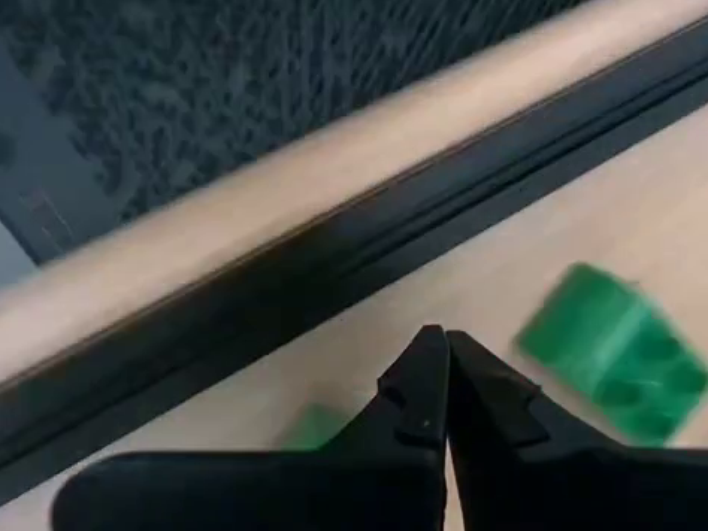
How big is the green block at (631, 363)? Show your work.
Real size ≈ 5.4 cm
Edge pixels: (550, 295), (689, 412)
Apparent size = √((689 - 550)² + (412 - 295)²) = 182 px
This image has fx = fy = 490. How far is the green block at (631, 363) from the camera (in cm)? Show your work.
Depth = focal length · real size / apparent size = 490 · 5.4 / 182 = 14.5 cm
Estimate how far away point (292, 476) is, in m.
0.035
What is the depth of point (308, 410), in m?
0.128
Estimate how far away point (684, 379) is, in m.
0.140
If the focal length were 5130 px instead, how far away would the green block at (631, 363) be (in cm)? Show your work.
Depth = focal length · real size / apparent size = 5130 · 5.4 / 182 = 152.2 cm
